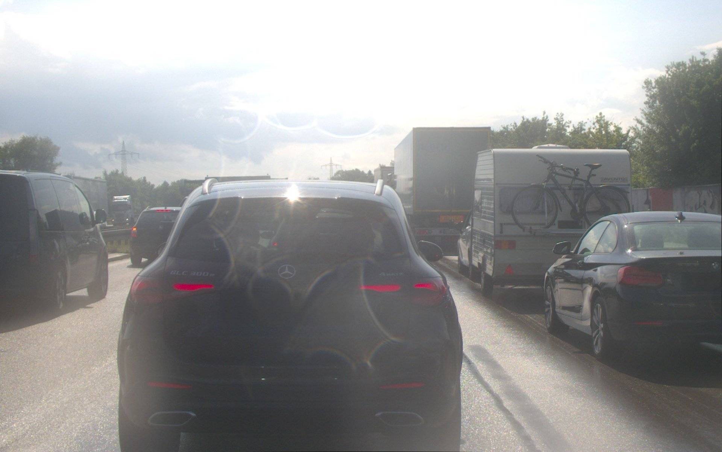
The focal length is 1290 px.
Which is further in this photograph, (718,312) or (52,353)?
(52,353)

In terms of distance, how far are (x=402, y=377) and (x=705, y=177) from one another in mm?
57898

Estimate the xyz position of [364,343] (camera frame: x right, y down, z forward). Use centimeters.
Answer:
(3, 60, 634)

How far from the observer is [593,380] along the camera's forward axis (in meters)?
11.1

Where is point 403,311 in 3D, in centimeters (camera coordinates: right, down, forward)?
(22, 44, 637)

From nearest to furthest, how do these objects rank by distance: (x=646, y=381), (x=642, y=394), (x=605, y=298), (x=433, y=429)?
1. (x=433, y=429)
2. (x=642, y=394)
3. (x=646, y=381)
4. (x=605, y=298)

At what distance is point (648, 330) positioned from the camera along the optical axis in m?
11.2

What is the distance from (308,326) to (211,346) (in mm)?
484

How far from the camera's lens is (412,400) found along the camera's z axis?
20.9 ft

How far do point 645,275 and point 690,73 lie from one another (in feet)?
173

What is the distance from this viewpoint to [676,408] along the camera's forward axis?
11.3 metres

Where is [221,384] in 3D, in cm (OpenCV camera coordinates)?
(-68, 80, 636)

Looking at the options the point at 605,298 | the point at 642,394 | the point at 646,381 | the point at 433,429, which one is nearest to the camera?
the point at 433,429

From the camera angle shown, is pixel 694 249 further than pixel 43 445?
Yes

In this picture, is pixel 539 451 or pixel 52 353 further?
pixel 52 353

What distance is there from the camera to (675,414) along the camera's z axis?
9.44m

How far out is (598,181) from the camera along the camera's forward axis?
19606mm

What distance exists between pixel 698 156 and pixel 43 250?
47754 millimetres

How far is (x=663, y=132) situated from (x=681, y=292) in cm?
5295

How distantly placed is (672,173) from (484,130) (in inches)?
888

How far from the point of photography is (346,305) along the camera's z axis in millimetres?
6398

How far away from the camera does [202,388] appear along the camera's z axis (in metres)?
6.31

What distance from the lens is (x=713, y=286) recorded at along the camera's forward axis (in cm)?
1150
